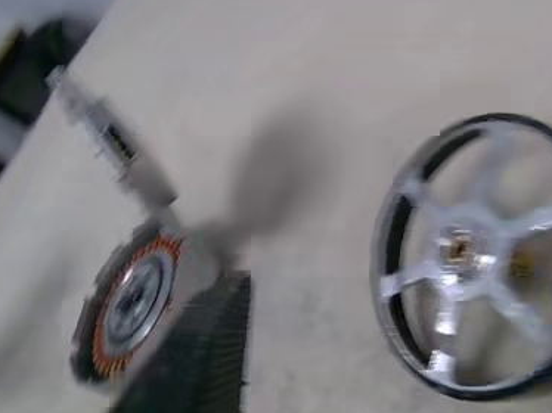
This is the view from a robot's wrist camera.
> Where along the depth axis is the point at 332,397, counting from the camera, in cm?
Approx. 21.0 cm
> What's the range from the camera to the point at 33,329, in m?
Approx. 0.460 m
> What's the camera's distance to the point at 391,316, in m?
Approx. 0.182 m
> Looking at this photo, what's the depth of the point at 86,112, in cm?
Approx. 25.6 cm
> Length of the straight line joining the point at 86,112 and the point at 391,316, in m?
Approx. 0.156 m
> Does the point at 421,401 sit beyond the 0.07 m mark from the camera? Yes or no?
Yes
